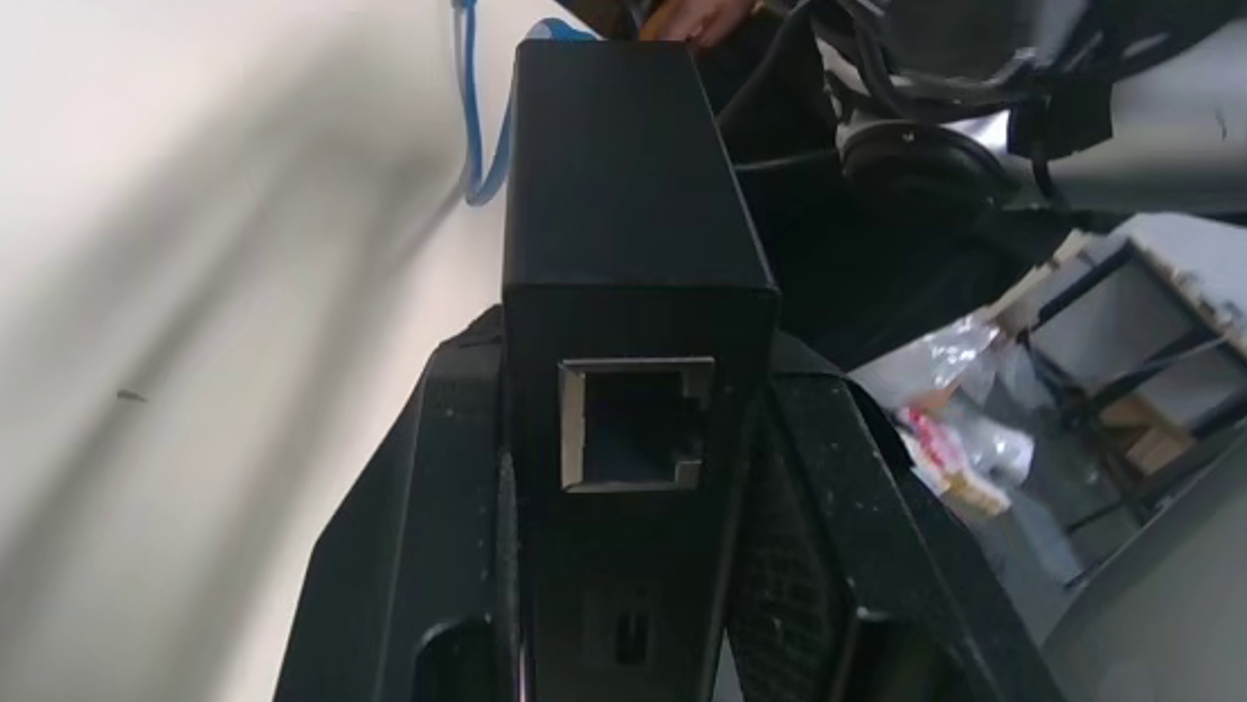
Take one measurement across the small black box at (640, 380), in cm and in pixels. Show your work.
Real span ≈ 2.1 cm
Edge pixels: (505, 380), (764, 380)
Apparent span = 764 − 505 = 259 px
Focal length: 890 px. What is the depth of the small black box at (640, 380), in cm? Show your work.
Depth = focal length × real span ÷ apparent span = 890 × 2.1 ÷ 259 = 7.2 cm
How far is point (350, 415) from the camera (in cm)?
23.6
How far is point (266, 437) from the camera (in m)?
0.214
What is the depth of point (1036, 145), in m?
0.305
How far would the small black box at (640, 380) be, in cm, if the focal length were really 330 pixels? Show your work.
Depth = focal length × real span ÷ apparent span = 330 × 2.1 ÷ 259 = 2.7 cm
